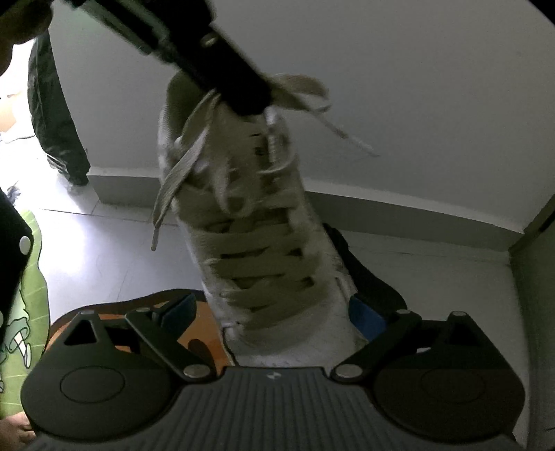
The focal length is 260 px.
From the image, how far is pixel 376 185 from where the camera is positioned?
1.166 feet

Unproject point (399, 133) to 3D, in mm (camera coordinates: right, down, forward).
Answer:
(151, -131, 287)

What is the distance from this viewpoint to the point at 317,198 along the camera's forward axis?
0.371 metres

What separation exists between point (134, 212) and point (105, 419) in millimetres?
449

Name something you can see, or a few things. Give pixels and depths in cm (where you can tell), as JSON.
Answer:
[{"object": "wall", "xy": [416, 86], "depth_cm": 23.5}, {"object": "low strip", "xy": [399, 215], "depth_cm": 37.7}, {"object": "floor", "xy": [86, 249], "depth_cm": 36.1}, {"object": "cartoon drawing", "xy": [24, 329]}]

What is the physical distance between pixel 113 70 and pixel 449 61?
0.413 metres

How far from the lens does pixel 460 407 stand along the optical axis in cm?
3.7

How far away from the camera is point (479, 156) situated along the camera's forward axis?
285 mm

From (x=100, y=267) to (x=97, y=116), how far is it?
0.242 metres

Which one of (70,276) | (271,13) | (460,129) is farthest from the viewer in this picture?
(70,276)

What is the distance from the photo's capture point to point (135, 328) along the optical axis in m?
0.073

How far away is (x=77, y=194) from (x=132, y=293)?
0.975ft

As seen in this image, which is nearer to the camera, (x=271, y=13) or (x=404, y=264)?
(x=271, y=13)

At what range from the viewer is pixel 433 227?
15.23 inches

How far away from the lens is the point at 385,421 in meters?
0.039

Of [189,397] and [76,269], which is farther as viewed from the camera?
[76,269]

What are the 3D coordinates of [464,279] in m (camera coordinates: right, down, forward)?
(0.346, 0.083, 0.391)

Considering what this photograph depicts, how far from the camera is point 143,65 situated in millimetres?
233
